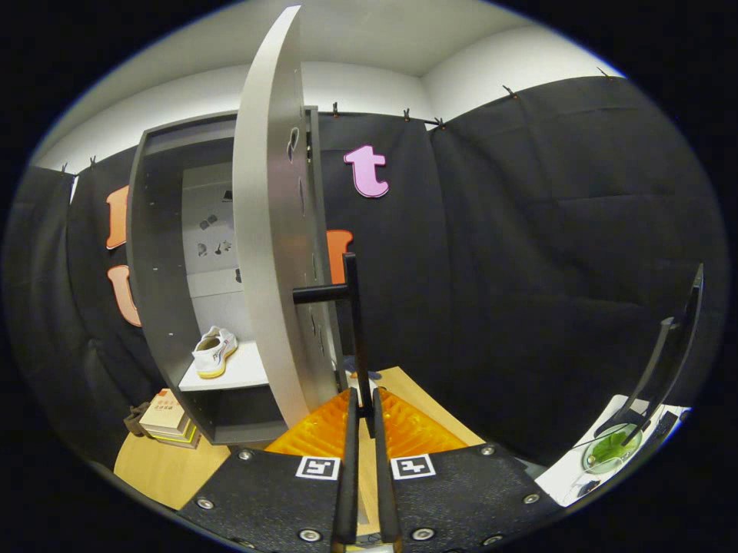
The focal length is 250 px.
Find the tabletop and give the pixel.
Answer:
(155, 468)

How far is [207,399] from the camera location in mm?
475

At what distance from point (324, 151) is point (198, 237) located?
677 millimetres

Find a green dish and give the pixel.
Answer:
[610,449]

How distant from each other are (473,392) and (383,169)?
4.244 ft

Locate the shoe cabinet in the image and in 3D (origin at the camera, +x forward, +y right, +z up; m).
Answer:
(158, 253), at (0.398, -0.449, 0.064)

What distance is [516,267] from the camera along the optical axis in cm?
85.6

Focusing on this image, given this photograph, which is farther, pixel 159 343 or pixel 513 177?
pixel 513 177

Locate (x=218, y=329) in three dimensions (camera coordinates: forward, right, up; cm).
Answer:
(50.7, -35.4, -13.9)

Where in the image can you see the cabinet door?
[271, 230]

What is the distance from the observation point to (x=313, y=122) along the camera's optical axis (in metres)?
0.40

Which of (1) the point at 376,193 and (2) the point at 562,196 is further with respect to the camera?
(1) the point at 376,193

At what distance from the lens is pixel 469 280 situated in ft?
3.49

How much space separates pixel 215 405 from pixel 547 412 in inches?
47.56

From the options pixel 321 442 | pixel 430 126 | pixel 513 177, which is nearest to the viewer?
pixel 321 442

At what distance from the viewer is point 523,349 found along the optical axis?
835 millimetres

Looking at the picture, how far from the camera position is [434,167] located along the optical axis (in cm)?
109.8

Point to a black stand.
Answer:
(662, 360)

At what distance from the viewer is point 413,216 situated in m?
1.08

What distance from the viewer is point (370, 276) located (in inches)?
41.15

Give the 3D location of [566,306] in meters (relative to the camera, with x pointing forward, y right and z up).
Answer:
(0.676, 0.695, -0.109)

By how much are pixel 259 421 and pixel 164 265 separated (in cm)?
48.6
